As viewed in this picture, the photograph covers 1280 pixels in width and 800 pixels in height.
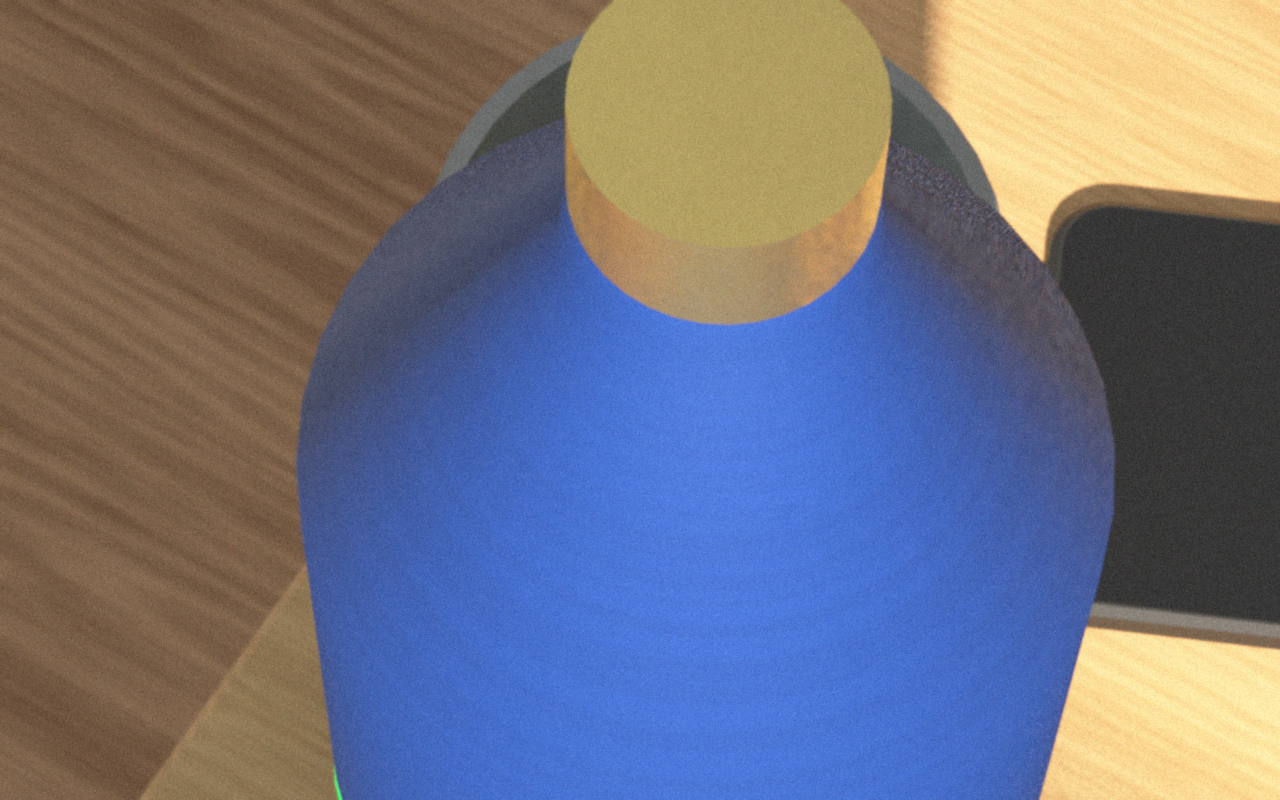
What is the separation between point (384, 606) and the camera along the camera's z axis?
0.469m

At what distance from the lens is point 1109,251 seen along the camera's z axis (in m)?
0.749

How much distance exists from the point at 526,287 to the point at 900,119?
214mm

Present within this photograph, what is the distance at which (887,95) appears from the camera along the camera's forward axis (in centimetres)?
41.5

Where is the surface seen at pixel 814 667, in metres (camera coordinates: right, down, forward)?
(0.018, 0.027, 0.455)

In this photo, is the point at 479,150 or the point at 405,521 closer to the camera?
the point at 405,521

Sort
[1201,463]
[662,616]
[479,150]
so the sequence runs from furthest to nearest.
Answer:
1. [1201,463]
2. [479,150]
3. [662,616]

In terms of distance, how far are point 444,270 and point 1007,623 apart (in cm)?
6.9

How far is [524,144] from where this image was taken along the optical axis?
480mm

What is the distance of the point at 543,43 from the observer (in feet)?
4.951

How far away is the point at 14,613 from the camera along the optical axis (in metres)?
1.420

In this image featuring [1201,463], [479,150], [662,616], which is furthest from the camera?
[1201,463]

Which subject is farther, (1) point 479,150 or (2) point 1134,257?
(2) point 1134,257

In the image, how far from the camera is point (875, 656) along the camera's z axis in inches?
18.00

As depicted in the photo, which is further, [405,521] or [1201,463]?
[1201,463]

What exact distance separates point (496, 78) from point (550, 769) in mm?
1049

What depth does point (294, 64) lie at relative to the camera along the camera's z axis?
1504 mm

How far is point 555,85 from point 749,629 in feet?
0.689

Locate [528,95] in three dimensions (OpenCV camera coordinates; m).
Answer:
(-0.016, -0.043, 0.644)

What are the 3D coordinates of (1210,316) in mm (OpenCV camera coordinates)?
(94, -14, 744)

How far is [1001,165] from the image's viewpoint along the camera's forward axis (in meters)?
0.765

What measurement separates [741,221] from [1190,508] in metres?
0.331
